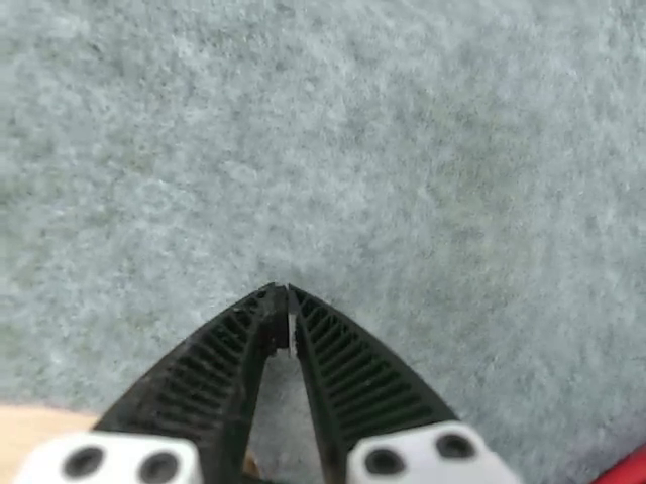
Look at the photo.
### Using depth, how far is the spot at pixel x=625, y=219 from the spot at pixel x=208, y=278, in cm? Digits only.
16.2

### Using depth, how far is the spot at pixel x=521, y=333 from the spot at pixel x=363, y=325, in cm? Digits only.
6.2

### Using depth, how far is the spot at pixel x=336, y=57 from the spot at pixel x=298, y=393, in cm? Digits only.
11.1

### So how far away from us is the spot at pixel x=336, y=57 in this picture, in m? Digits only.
0.153

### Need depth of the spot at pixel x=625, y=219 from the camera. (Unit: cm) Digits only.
18.2

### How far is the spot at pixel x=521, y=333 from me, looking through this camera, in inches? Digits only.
6.7

